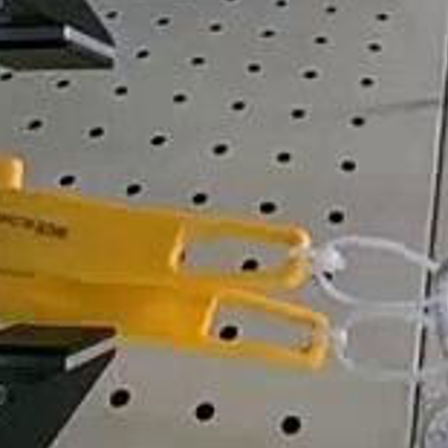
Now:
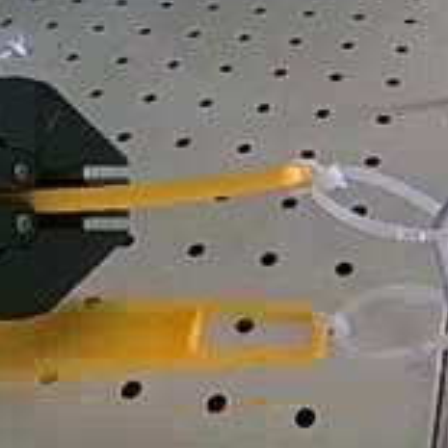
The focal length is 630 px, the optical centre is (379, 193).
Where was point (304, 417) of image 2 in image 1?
[290, 425]
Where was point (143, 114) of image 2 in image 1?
[114, 108]
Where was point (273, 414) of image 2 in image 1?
[259, 423]
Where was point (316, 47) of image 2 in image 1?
[289, 41]
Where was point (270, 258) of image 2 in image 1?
[251, 264]
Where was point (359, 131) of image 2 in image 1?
[335, 134]
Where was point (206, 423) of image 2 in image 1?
[196, 431]
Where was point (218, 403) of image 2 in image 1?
[206, 412]
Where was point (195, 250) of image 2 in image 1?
hidden
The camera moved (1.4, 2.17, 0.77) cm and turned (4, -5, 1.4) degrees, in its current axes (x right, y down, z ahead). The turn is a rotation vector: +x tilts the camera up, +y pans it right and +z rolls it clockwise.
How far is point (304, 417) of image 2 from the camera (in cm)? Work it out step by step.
In image 1: (290, 425)
Lens distortion: small
Without the rotation = (290, 425) rotated by (-4, 5, -1.4) degrees = (350, 476)
Parallax in y = 476 - 417 = 59 px
Pixels from centre = 476 - 193 = 283 px
Depth = (focal length * move down - pixels from centre * move ahead) / parallax = (630 * 2.17 - 283 * 0.77) / 59 = (1367.1 - 217.91) / 59 = 1149.19 / 59 = 19.5 cm
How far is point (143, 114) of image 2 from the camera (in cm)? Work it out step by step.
In image 1: (114, 108)
Lens distortion: small
Without the rotation = (114, 108) rotated by (-4, 5, -1.4) degrees = (177, 160)
Parallax in y = 160 - 114 = 46 px
Pixels from centre = 160 - 193 = -33 px
Depth = (focal length * move down - pixels from centre * move ahead) / parallax = (630 * 2.17 - (-33) * 0.77) / 46 = (1367.1 - (-25.41)) / 46 = 1392.51 / 46 = 30.3 cm
